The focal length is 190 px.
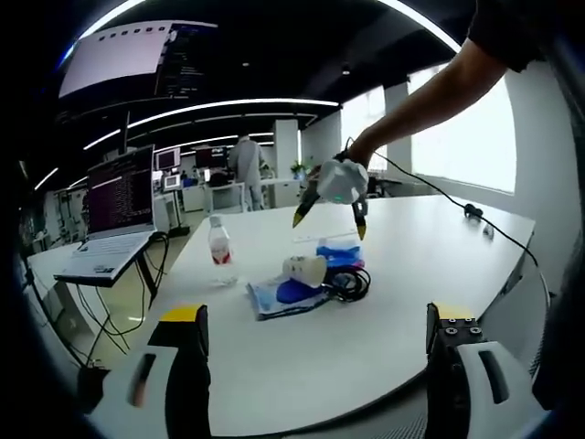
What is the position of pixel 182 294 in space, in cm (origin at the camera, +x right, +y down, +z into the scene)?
(-32.3, 17.3, 38.2)

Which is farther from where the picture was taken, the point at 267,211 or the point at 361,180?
the point at 267,211

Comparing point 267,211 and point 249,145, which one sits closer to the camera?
point 267,211

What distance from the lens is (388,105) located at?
278.3 centimetres

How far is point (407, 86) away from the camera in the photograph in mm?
2253

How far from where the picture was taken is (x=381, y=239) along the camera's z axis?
0.691 meters

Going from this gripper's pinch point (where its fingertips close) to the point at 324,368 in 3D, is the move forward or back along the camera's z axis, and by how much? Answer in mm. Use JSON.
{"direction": "forward", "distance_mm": 104}

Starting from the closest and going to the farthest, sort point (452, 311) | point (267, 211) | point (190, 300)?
point (452, 311) → point (190, 300) → point (267, 211)

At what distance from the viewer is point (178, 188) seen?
283.9cm

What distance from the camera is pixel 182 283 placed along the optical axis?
43.1 cm

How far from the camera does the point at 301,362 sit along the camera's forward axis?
0.239 m

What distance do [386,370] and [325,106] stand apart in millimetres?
5642

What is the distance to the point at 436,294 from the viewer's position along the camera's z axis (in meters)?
0.357

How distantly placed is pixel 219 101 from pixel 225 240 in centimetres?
420.1

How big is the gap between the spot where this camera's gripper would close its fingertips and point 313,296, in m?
0.283

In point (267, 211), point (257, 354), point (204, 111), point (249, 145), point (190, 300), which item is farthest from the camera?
point (204, 111)

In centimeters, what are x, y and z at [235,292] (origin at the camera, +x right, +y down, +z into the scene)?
(-18.0, 15.7, 41.4)

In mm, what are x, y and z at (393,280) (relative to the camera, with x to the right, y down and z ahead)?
(203, 136, 436)

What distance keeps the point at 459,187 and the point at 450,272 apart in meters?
2.238

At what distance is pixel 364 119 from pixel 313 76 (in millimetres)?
1431

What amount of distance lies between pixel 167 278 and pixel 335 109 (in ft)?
17.378

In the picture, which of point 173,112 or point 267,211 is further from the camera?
point 173,112

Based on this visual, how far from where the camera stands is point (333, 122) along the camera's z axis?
473.6 centimetres

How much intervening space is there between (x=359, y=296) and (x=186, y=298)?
0.402 m

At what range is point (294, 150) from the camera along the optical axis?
5649mm

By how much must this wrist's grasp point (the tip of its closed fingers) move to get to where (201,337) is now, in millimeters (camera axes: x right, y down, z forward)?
(-53, 7, -50)

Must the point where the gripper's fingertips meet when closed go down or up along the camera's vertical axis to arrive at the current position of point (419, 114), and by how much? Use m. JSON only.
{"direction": "up", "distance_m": 0.247}
